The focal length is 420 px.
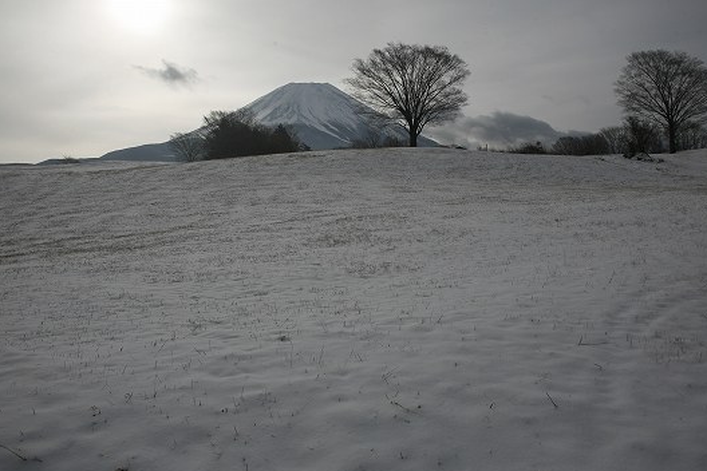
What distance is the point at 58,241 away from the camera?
2113 cm

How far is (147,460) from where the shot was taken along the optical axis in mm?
4655

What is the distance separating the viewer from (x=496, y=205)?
982 inches

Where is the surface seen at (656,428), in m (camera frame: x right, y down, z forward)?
(3.46, 2.20, 4.76)

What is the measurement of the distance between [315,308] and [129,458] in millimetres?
5637

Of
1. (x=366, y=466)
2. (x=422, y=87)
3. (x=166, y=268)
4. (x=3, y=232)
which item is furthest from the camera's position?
(x=422, y=87)

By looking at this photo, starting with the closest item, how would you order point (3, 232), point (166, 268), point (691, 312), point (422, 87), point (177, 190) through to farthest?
point (691, 312) → point (166, 268) → point (3, 232) → point (177, 190) → point (422, 87)

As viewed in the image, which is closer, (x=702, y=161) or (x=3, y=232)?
(x=3, y=232)

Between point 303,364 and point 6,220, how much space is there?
28.3m

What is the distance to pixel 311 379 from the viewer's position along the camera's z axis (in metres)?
6.33

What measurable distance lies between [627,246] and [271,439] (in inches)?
529

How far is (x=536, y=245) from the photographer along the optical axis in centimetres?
1522

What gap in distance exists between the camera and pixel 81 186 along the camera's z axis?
3459 centimetres

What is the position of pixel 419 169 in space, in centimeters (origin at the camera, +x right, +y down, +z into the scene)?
(580, -578, 3707)

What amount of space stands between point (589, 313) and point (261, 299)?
7.64 metres

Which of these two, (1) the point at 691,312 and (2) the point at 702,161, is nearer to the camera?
(1) the point at 691,312

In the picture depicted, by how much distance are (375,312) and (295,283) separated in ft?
12.7

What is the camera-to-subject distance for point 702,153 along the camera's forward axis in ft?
153

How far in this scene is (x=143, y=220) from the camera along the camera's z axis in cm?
2503

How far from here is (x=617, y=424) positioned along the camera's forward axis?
4836 mm

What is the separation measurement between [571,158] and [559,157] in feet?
3.57

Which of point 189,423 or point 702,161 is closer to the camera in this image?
point 189,423

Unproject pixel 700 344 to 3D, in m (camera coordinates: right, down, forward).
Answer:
(5.67, 1.78, 6.82)
